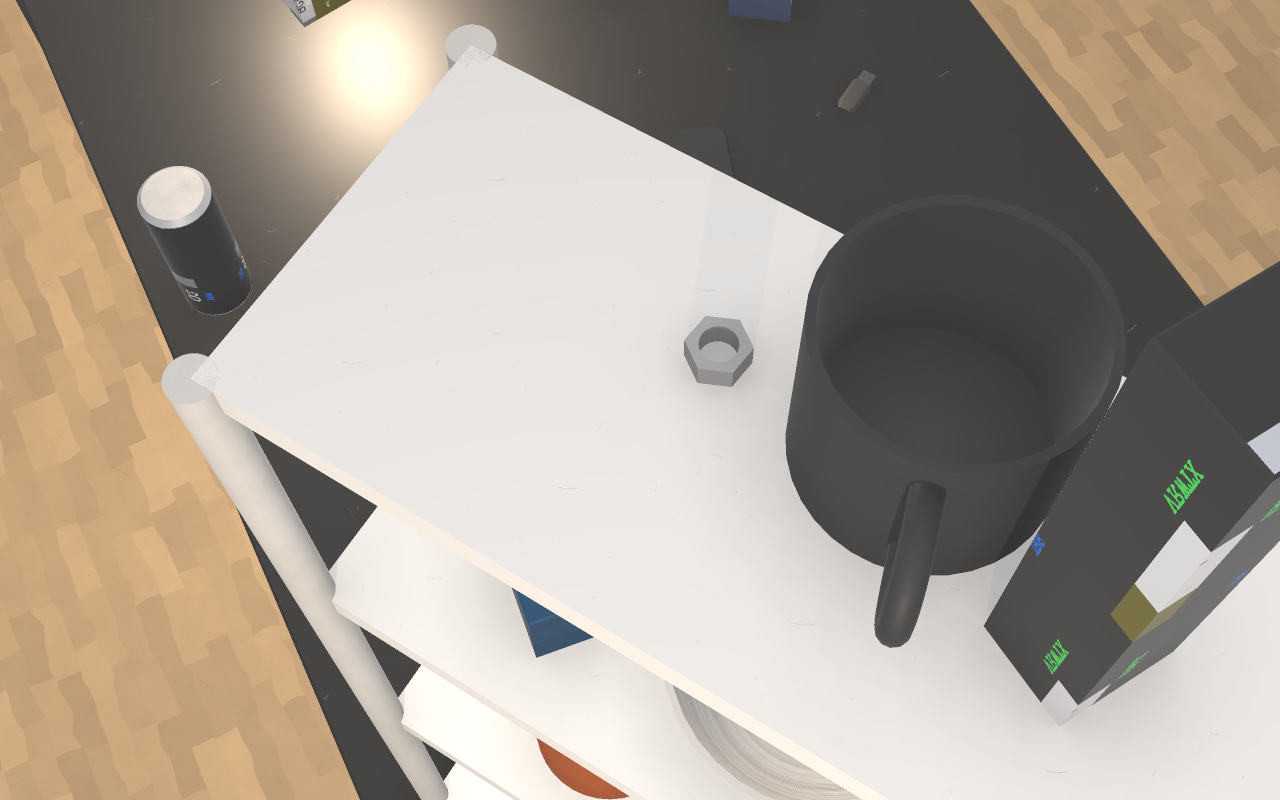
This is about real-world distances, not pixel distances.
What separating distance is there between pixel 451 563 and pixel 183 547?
1.23m

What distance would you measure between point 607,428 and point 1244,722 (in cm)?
20.7

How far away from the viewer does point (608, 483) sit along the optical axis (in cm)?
49.1

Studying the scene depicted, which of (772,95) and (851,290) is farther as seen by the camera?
(772,95)

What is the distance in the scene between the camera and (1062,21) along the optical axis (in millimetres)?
2162

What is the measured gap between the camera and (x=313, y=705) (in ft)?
5.75

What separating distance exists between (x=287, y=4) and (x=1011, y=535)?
3.500ft

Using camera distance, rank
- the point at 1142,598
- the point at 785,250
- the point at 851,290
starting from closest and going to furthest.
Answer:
the point at 1142,598 → the point at 851,290 → the point at 785,250

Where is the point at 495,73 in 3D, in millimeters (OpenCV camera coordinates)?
(-51, -116, 562)

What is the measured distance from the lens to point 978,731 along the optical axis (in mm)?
455

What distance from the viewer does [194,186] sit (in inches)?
44.55

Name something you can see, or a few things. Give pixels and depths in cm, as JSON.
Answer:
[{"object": "box", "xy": [1155, 507], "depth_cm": 34.0}, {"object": "can", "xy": [195, 239], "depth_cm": 114.1}]

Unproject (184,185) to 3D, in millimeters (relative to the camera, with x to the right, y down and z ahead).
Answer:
(-326, -154, 1132)

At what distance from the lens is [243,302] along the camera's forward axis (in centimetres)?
123.9

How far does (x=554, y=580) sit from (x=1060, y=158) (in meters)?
0.93

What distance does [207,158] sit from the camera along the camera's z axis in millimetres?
1305

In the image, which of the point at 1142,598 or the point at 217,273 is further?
the point at 217,273

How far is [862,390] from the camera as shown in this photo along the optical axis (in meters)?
0.50
